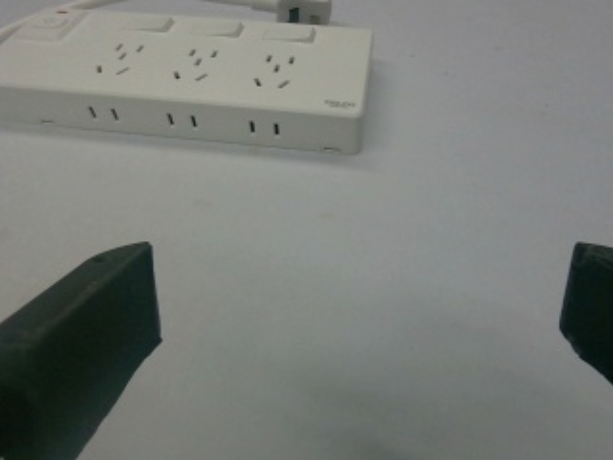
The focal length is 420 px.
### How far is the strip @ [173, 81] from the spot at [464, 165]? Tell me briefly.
Straight-line distance, the strip @ [173, 81] to the spot at [464, 165]: 15.6 centimetres.

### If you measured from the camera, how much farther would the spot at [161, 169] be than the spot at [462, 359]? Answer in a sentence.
How much farther the spot at [161, 169] is than the spot at [462, 359] from the camera: 6.4 centimetres.

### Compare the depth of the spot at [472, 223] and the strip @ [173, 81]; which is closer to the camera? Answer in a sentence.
Of the spot at [472, 223] and the strip @ [173, 81], the lower depth value goes to the spot at [472, 223].

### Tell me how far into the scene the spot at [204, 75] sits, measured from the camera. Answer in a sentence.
The image puts the spot at [204, 75] at a depth of 22.0 centimetres.

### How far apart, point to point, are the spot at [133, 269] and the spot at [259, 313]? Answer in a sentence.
Measured in 3D, the distance from the spot at [133, 269] to the spot at [259, 313] is 8.6 centimetres.

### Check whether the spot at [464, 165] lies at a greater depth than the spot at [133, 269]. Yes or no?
yes

